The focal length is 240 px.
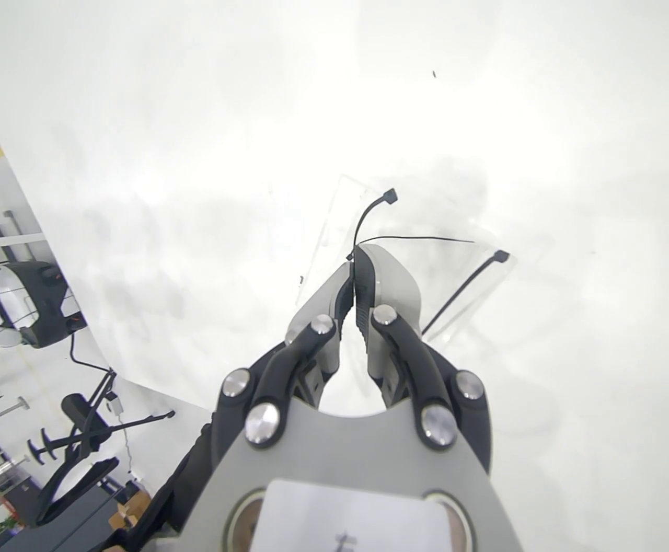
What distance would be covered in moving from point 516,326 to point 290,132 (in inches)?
8.04

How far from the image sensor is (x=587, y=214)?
0.401 feet

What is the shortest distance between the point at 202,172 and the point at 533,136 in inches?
9.79

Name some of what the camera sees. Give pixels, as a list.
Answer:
- black zip tie (390, 196)
- clear plastic stand (332, 219)

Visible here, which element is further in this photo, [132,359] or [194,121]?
[132,359]

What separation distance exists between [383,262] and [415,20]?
0.434 ft

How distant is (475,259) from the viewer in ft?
0.482

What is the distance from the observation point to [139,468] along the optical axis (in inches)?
115.71

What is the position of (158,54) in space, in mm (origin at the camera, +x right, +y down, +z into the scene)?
(-163, -169, 193)

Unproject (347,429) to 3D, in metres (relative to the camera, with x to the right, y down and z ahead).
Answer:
(-0.002, 0.043, 0.059)

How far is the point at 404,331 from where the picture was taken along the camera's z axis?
82 millimetres

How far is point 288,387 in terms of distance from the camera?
0.220 ft

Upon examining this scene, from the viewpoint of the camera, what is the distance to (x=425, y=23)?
0.408 feet

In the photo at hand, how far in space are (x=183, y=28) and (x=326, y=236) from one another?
0.633ft

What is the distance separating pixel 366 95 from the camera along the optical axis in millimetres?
144

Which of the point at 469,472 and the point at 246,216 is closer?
the point at 469,472

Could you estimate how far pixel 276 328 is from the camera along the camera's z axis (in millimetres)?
231

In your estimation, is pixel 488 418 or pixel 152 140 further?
pixel 152 140
